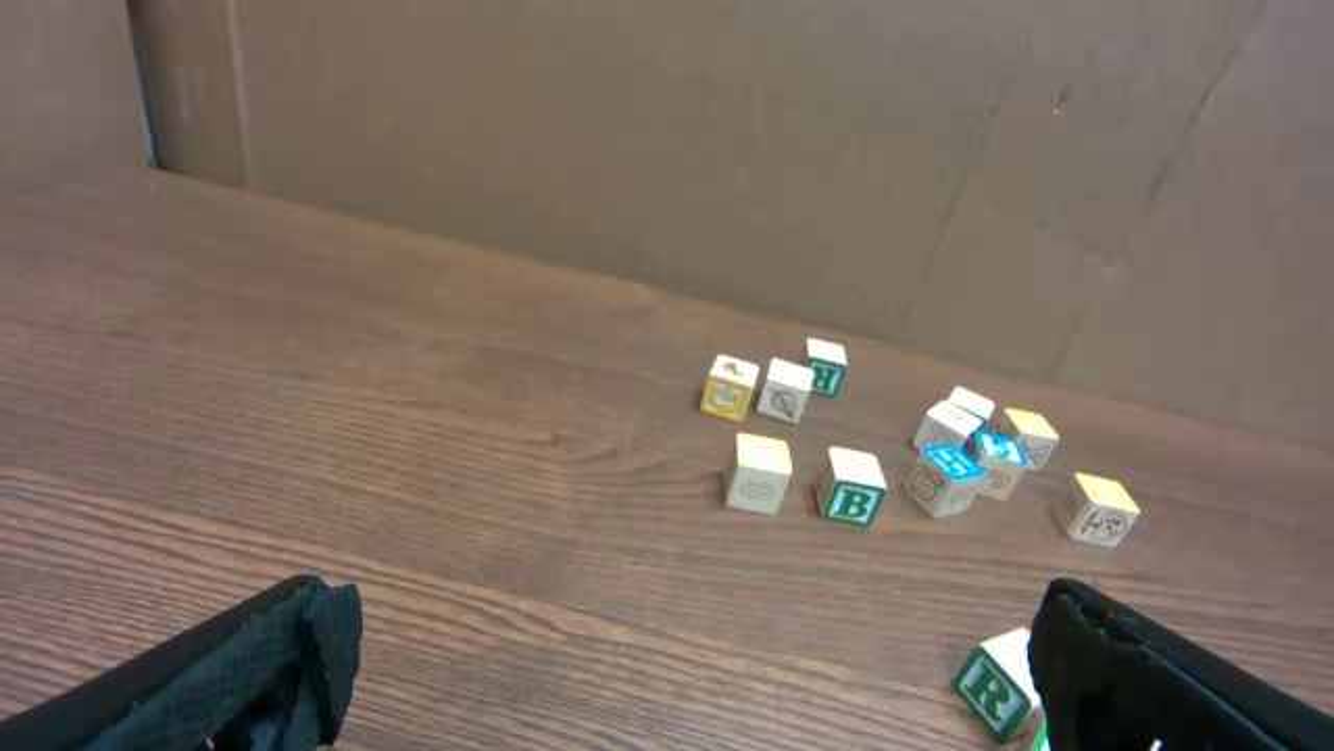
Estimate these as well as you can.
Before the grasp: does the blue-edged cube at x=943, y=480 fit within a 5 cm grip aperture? yep
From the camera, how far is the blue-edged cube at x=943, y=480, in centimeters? 40.7 cm
